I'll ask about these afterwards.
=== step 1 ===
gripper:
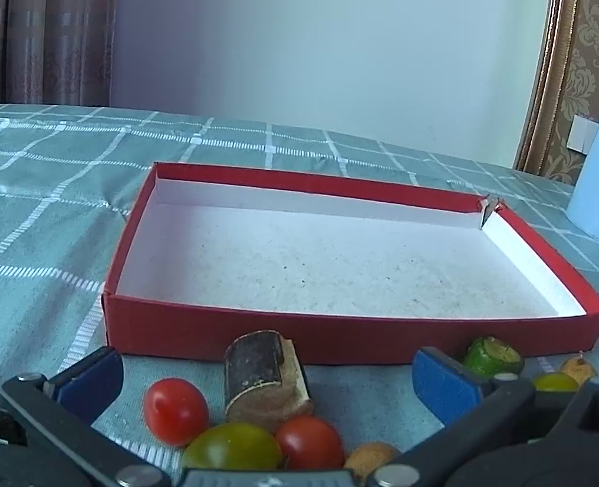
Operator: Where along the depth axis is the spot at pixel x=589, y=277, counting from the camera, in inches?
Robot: around 14.5 in
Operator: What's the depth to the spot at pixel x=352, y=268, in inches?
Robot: around 11.9 in
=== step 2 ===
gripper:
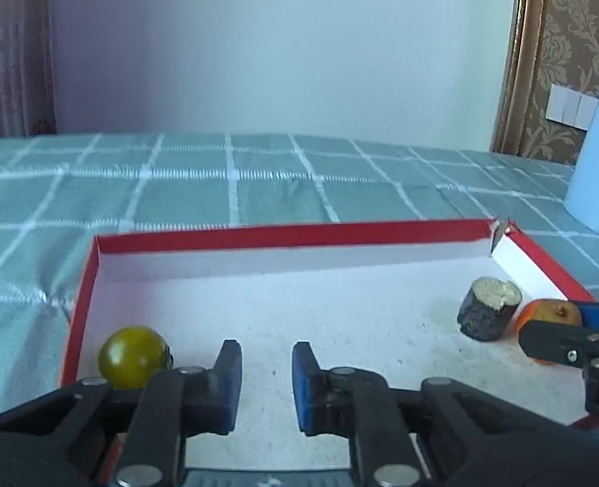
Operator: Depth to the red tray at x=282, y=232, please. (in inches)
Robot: around 11.5 in
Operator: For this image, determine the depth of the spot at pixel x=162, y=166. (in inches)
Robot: around 17.8 in
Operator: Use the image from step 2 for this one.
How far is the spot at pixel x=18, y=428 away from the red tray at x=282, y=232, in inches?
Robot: around 9.1 in
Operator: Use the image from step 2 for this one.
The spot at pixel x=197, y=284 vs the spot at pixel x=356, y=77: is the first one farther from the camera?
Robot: no
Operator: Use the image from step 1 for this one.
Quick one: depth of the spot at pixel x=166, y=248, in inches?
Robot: around 11.1 in
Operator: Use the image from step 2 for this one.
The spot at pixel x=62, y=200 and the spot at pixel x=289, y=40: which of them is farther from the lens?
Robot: the spot at pixel x=289, y=40
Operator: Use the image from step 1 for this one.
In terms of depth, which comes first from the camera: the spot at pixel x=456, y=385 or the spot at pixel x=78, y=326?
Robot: the spot at pixel x=456, y=385
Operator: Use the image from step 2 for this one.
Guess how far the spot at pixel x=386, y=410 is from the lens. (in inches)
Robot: around 3.3 in
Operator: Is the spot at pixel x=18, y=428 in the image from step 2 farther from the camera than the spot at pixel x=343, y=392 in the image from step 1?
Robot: no
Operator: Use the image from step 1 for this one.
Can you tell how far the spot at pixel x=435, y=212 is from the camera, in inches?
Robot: around 15.5 in
